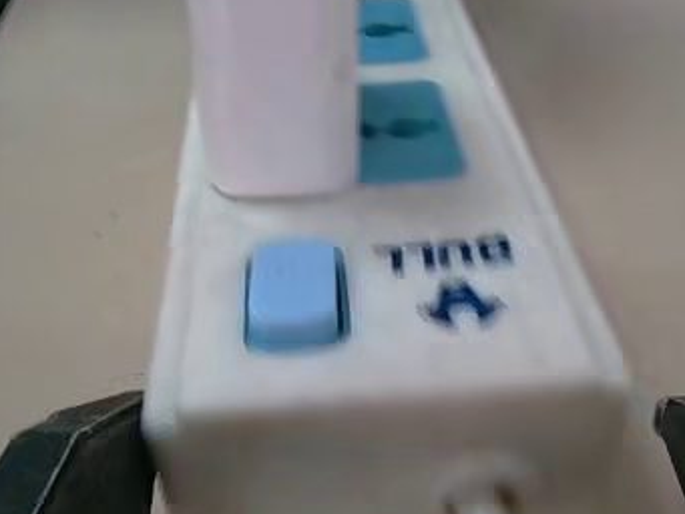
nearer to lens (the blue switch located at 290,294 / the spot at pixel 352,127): blue switch located at 290,294
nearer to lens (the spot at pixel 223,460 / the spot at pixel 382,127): spot at pixel 223,460
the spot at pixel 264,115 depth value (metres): 0.114
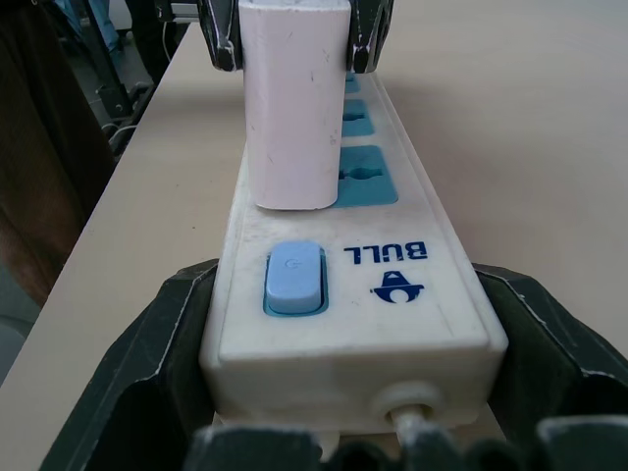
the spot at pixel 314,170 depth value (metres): 0.094
